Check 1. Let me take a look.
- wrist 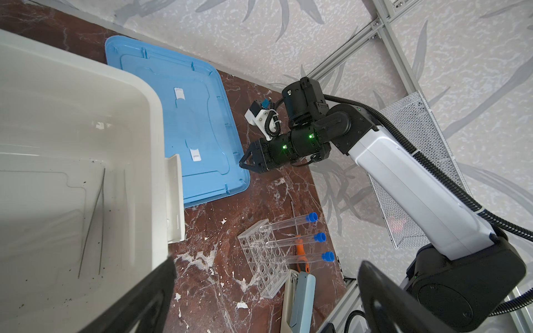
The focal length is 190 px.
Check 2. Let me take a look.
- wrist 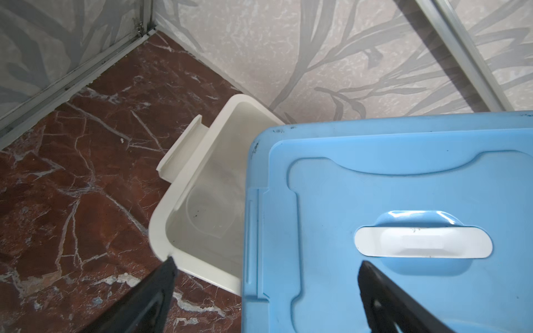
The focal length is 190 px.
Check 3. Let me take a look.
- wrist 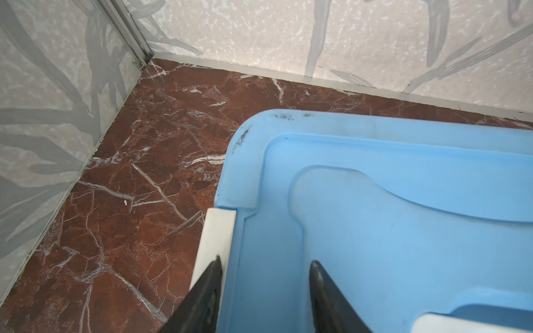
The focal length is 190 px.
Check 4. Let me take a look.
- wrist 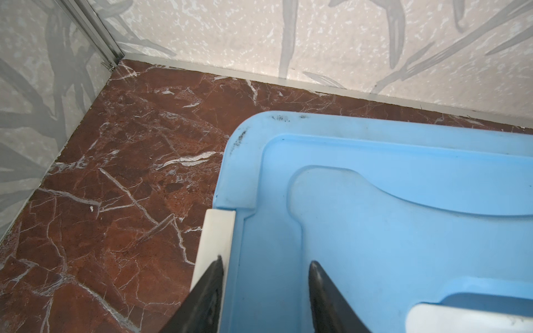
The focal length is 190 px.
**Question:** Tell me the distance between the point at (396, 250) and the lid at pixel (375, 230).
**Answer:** 1.4 cm

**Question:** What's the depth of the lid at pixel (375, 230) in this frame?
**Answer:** 10.9 cm

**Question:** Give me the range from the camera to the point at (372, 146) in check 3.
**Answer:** 13.0 cm

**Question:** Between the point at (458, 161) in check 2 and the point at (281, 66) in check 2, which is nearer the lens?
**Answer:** the point at (458, 161) in check 2

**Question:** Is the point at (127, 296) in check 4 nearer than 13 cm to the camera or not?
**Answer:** no

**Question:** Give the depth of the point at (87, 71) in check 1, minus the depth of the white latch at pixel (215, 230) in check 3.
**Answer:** 7.0 cm

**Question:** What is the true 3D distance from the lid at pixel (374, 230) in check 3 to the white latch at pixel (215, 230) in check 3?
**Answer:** 9.2 cm

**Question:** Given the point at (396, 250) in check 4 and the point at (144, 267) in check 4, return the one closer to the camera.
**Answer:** the point at (396, 250) in check 4

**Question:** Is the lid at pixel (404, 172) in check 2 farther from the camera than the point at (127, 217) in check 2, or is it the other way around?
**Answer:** the point at (127, 217) in check 2

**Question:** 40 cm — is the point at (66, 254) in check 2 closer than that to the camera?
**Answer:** yes

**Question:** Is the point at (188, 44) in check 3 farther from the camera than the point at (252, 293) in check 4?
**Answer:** yes

